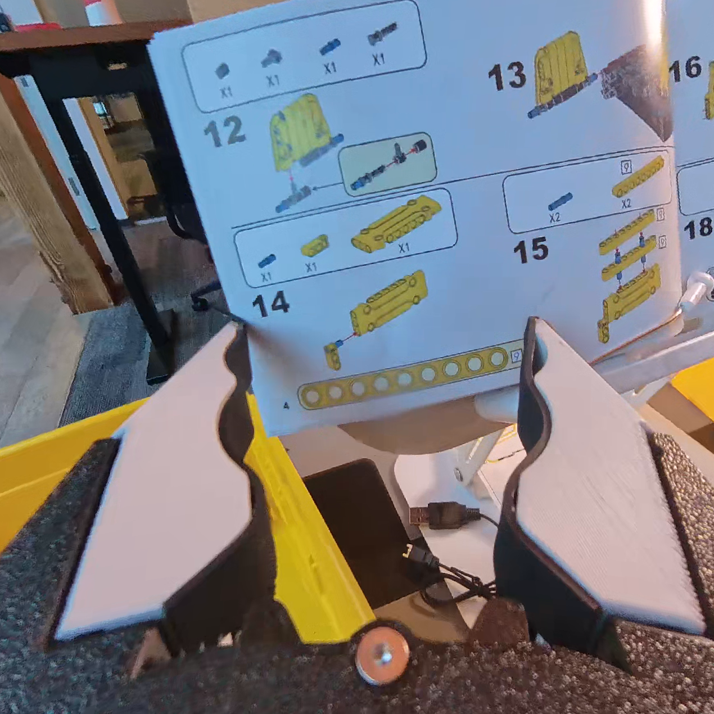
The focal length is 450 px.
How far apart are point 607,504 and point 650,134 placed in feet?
0.459

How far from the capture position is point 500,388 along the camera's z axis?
0.526 ft

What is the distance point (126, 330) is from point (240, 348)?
2.185m

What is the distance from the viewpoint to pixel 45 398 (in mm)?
1719

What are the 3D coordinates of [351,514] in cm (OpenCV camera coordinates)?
(-0.2, 11.4, 32.7)

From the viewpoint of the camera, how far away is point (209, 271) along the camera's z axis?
8.431 feet

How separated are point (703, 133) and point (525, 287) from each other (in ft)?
0.333

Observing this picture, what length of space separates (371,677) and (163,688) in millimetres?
22

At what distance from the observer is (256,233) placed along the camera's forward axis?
0.467 ft

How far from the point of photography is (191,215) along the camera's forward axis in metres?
1.802

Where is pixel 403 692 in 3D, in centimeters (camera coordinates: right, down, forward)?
(0.5, 3.8, 5.0)

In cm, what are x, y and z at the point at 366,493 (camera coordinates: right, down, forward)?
(1.0, 10.4, 34.0)

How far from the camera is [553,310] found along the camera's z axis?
151mm

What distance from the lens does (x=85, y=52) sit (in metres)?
1.181

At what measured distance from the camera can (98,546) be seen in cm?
7.1

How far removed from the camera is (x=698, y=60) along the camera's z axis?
0.533ft
